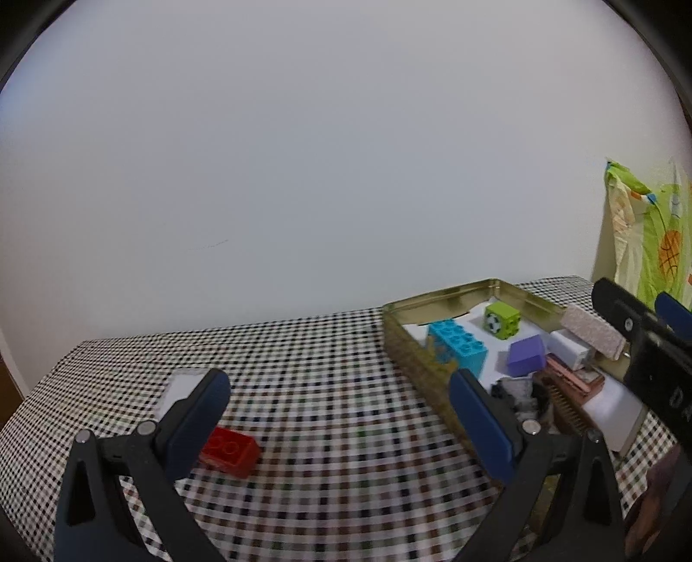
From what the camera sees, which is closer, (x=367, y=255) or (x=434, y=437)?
(x=434, y=437)

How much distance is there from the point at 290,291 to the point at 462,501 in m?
0.353

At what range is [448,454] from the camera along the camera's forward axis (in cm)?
15.9

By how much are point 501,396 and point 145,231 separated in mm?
519

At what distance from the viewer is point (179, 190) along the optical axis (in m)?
0.332

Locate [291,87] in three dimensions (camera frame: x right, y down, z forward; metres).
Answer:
(-0.072, -0.291, 0.292)

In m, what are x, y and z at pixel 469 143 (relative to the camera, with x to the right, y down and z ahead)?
(0.205, -0.236, 0.340)

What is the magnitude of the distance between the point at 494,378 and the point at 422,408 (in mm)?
83

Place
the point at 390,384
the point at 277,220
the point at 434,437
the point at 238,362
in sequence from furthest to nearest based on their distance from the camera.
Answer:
the point at 277,220
the point at 238,362
the point at 390,384
the point at 434,437

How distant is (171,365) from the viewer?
0.986 ft

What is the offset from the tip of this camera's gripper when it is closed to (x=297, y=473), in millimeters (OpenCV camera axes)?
(-33, 101, 31)

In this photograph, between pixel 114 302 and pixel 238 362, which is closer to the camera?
pixel 238 362

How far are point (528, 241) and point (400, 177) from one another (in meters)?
0.287

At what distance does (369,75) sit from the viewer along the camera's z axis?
0.955 feet

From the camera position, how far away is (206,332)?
38.4 centimetres

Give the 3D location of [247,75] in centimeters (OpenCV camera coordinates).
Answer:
(-13.9, -31.8, 27.4)

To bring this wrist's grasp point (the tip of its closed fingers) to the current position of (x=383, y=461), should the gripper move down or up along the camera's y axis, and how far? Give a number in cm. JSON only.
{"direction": "down", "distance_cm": 9.1}

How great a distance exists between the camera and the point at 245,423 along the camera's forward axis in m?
0.210

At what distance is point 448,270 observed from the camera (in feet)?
1.367

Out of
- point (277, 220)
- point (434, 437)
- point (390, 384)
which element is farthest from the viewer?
point (277, 220)

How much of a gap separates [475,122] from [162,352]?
0.614m

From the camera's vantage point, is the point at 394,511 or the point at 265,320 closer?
the point at 394,511

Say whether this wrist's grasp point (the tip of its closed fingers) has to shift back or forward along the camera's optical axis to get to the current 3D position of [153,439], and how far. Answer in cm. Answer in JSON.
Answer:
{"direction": "back", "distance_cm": 7.6}

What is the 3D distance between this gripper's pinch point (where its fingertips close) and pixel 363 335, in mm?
211

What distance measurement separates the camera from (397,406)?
0.712 ft

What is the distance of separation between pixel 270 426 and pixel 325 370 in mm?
91

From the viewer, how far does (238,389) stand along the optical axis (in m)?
0.256
